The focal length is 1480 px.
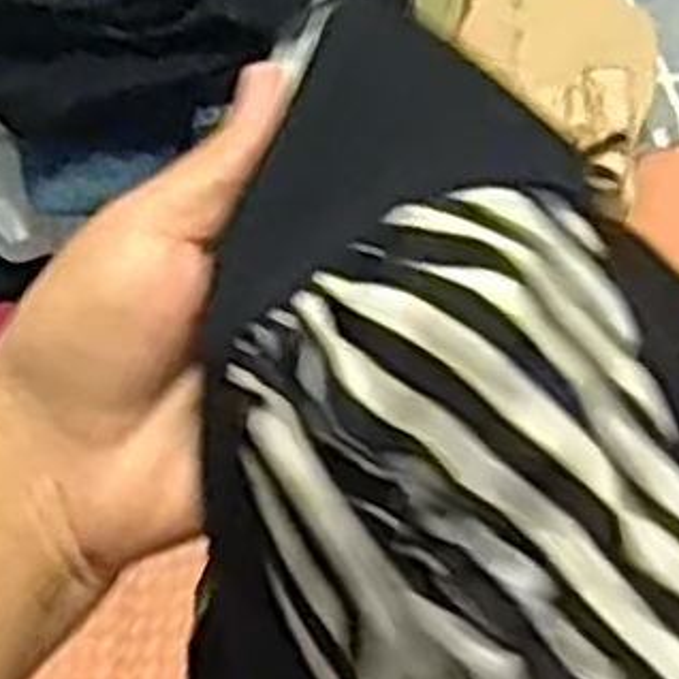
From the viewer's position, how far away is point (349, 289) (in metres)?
0.324

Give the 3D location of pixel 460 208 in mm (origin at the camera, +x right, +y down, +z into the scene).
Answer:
(28, -30, 342)

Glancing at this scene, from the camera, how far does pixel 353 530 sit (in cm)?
31.7

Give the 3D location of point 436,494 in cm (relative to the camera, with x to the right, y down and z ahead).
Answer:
(2.0, 3.2, 31.8)

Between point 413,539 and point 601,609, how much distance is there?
0.041 metres

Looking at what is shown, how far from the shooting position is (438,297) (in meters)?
0.325

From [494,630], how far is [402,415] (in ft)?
0.160

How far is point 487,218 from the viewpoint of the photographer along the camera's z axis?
0.343m

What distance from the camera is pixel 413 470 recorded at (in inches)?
12.52

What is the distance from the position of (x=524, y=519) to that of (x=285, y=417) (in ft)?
0.179

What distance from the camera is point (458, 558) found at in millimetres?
320

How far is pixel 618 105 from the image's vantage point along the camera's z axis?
3.122 ft

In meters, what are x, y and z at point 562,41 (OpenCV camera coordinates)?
(0.154, -0.204, 1.002)

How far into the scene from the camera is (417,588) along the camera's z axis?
12.67 inches

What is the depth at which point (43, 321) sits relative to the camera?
0.349 metres
